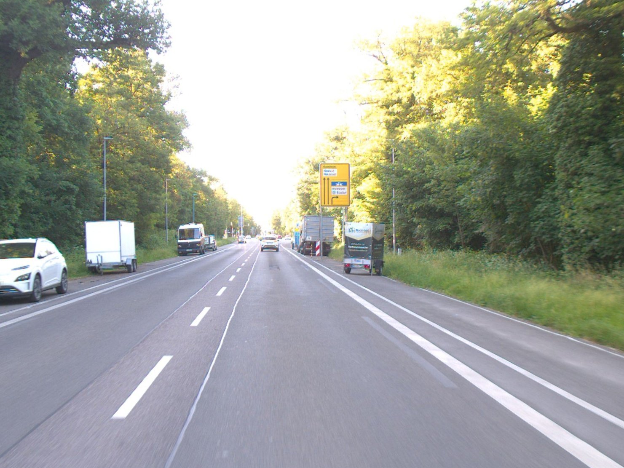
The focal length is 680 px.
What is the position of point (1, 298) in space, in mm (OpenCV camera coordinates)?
(-7441, 1465, 16024)

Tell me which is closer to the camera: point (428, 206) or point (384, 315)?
point (384, 315)

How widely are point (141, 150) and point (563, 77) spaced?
1839 inches

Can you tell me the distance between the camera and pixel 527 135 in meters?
27.1

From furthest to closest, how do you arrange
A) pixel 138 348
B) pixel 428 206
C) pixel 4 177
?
pixel 428 206 → pixel 4 177 → pixel 138 348

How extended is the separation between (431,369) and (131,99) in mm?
58382

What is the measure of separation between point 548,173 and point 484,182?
230 centimetres

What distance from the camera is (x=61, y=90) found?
49037 mm

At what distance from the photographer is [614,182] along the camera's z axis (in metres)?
20.5

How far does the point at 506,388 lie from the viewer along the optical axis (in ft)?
23.7

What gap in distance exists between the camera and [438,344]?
1014cm

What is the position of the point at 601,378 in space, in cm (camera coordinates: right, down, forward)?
(332, 159, 798)

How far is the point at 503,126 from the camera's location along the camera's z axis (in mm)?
27007

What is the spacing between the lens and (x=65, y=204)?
4236cm

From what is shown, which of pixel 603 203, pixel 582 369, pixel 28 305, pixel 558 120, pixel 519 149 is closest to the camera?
pixel 582 369

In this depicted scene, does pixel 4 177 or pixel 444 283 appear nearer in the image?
pixel 444 283

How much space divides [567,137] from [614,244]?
469cm

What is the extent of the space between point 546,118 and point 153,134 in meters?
43.6

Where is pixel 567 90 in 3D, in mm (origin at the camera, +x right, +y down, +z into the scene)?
(8716, -4673, 23626)

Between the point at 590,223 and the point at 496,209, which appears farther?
the point at 496,209

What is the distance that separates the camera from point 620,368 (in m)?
8.67

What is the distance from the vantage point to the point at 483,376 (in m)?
7.84

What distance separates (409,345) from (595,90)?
1543cm
